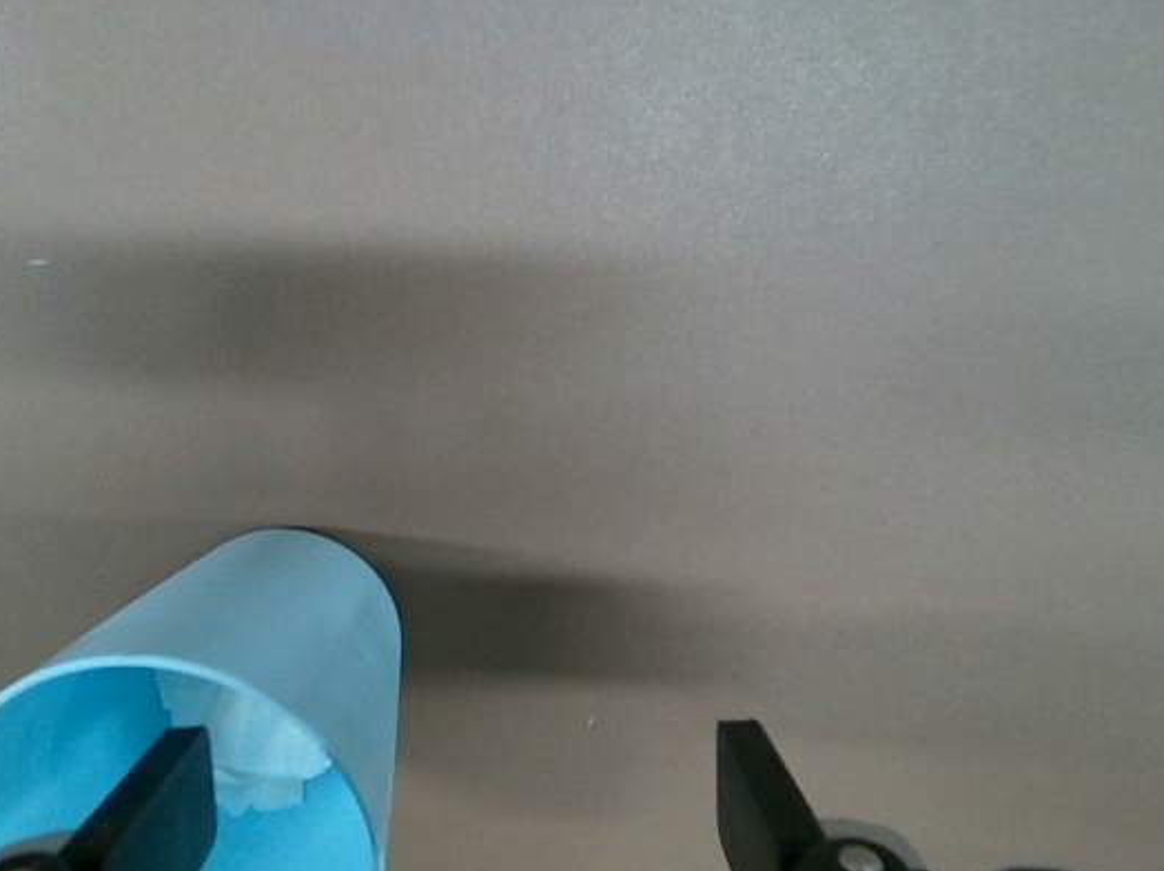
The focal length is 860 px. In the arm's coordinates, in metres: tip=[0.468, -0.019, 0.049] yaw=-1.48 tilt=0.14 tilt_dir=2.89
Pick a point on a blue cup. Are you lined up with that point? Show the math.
Blue cup: at (264, 646)
Going straight down, the gripper lands at: (490, 598)
Gap right in the picture ≈ -0.035 m
Gap up in the picture ≈ 0.021 m (as if seen from straight overhead; perspective puts the point's pixel below the landing spot)
Picture right, in the arm's axes = (cos(yaw), sin(yaw)) = (cos(-1.48), sin(-1.48)) = (0.091, -0.996)
Picture up, in the arm's axes = (-sin(yaw), cos(yaw)) = (0.996, 0.091)
Move = gap right * picture right + gap up * picture up = -0.035 * (0.091, -0.996) + 0.021 * (0.996, 0.091) = (0.018, 0.037) m
New position = tip + move = (0.468, -0.019) + (0.018, 0.037) = (0.486, 0.018) m
Length of the move = sqrt(0.018^2 + 0.037^2) = 0.041 m
Lined up (within 0.02 m)? 0.041 >= 0.02, so no
